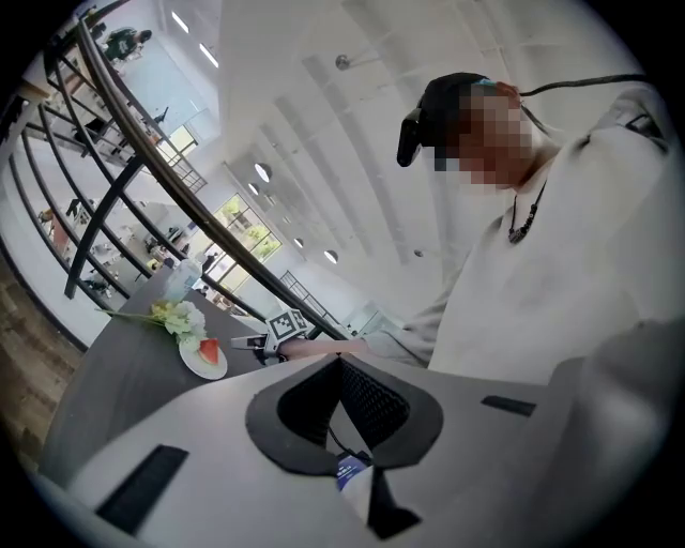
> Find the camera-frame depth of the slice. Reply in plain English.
0.35 meters or so.
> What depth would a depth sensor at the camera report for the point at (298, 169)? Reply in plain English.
I'd say 4.53 meters.
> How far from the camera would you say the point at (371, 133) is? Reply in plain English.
2.35 meters, roughly.
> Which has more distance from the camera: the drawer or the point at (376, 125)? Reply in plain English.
I can't tell, because I don't see any drawer.
